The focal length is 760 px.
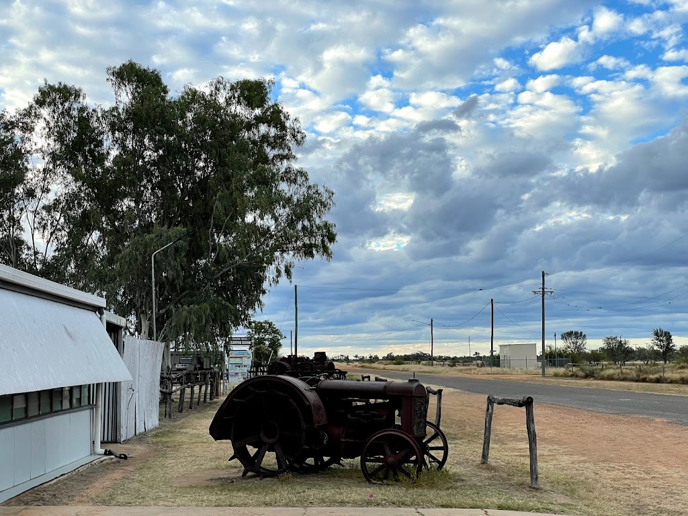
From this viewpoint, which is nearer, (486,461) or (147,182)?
(486,461)

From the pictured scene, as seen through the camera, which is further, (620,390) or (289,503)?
(620,390)

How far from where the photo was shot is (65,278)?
3916 cm

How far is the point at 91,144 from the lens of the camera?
126 feet

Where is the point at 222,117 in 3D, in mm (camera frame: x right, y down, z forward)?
(-6250, -7254, 39094)

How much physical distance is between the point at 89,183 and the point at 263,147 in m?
9.34

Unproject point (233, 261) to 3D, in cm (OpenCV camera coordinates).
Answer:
(-528, 14, 3625)

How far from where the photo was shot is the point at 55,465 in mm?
11406

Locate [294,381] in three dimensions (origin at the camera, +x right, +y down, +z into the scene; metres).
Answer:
(-0.70, 1.76, 10.77)

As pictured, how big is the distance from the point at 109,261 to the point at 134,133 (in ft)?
21.7

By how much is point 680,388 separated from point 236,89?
29128mm

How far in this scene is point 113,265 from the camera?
117ft

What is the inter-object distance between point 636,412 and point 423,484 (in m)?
17.5

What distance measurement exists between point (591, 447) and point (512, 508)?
24.8 ft

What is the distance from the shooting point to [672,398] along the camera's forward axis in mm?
33031

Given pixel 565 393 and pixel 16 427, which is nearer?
pixel 16 427

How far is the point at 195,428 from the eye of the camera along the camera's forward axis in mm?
19859

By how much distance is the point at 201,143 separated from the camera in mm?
38031

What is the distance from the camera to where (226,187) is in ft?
121

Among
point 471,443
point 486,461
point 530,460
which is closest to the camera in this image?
point 530,460

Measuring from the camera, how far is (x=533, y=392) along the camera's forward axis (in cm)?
3819

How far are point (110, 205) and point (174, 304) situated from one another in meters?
5.83

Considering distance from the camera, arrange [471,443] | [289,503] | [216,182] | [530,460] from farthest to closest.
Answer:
[216,182] > [471,443] > [530,460] > [289,503]
